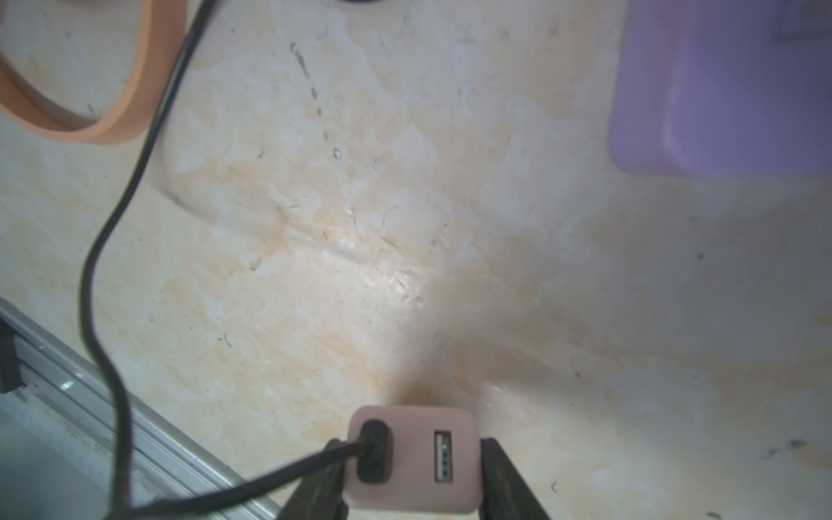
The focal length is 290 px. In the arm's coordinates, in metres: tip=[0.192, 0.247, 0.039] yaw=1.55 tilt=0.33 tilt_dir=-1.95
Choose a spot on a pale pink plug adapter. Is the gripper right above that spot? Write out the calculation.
Pale pink plug adapter: at (434, 475)
Going straight down, the gripper lands at: (413, 439)
Offset right in the picture ≈ 0.010 m
Offset up in the picture ≈ 0.004 m
Picture right, in the arm's axes = (cos(yaw), sin(yaw)) = (cos(1.55), sin(1.55)) = (0.021, 1.000)
Picture up, in the arm's axes = (-sin(yaw), cos(yaw)) = (-1.000, 0.021)
Move = offset right × picture right + offset up × picture up = 0.010 × (0.021, 1.000) + 0.004 × (-1.000, 0.021) = (-0.004, 0.010) m
Target = tip + move = (0.192, 0.247) + (-0.004, 0.010) = (0.188, 0.257) m
Distance to move = √((-0.004)² + 0.010²) = 0.011 m
Lined up (within 0.02 m)? 0.011 < 0.02, so yes
